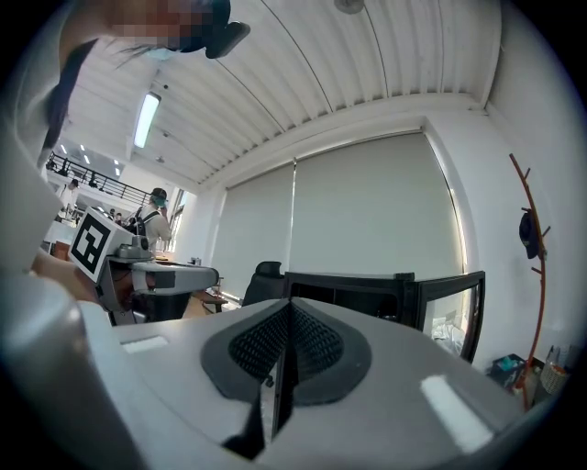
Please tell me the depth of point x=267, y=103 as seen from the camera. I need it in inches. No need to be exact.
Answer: about 54 in
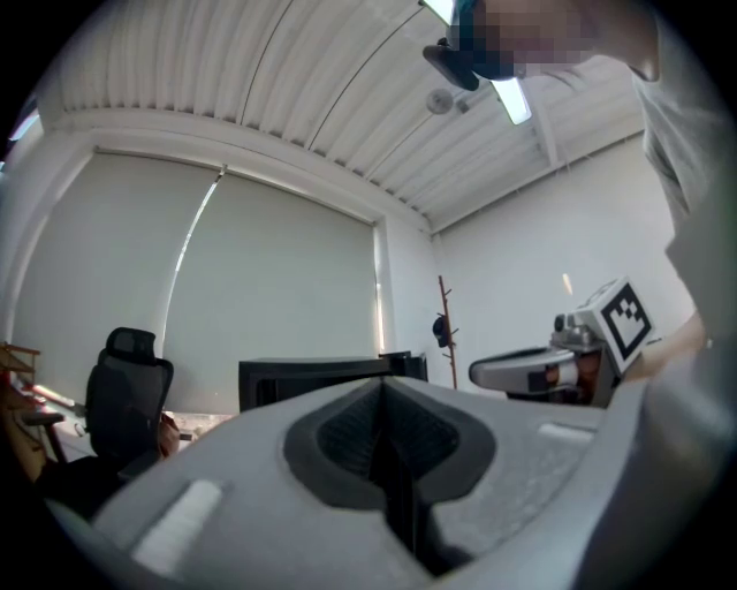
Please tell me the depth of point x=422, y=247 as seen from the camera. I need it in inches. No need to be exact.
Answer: about 94 in
